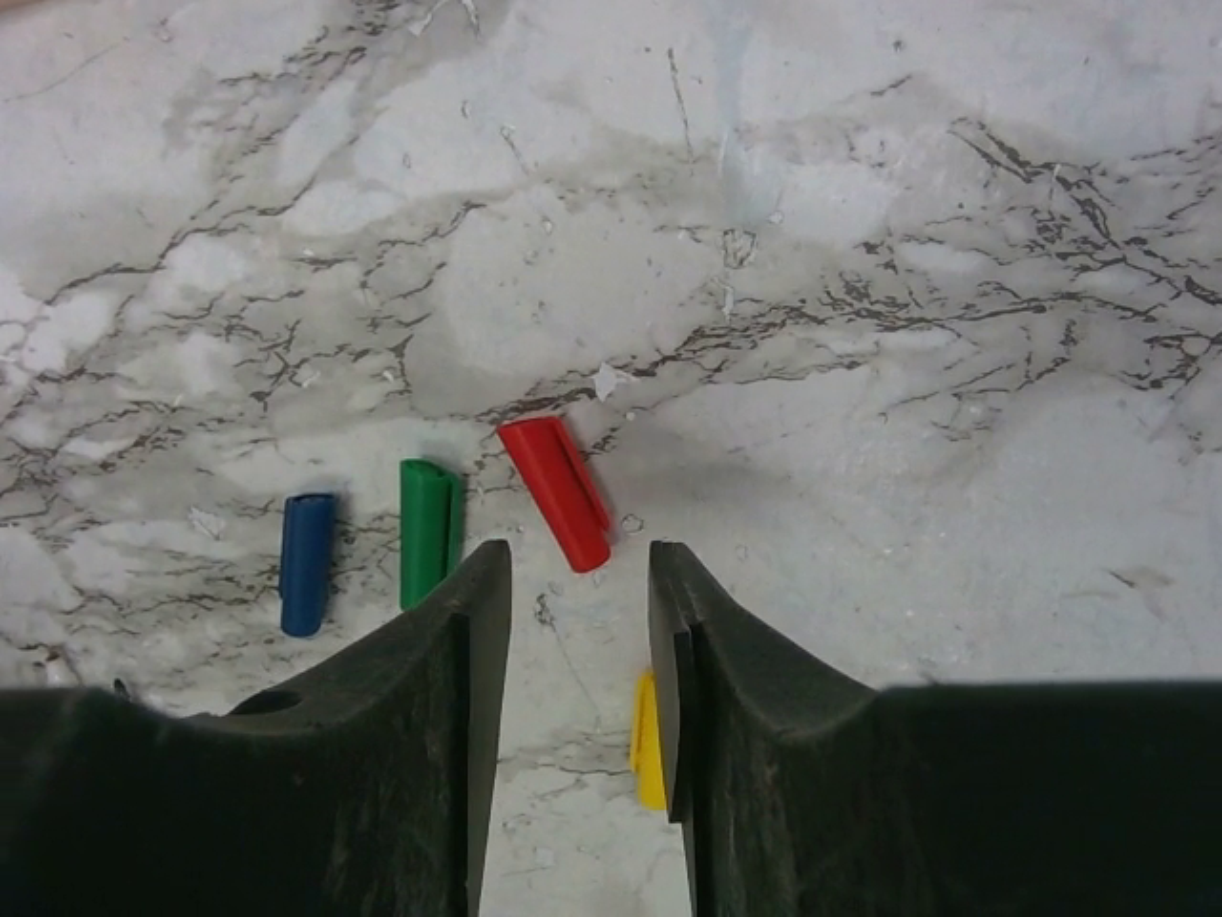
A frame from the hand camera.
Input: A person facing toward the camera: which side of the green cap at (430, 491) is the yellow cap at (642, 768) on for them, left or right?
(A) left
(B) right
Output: A
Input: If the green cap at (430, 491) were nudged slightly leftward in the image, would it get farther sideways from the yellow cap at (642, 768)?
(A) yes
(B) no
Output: A
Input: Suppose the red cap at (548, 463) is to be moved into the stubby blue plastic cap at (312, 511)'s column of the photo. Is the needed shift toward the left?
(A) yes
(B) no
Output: A
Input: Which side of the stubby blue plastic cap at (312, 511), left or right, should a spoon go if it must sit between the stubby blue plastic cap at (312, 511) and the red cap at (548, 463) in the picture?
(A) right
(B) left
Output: A
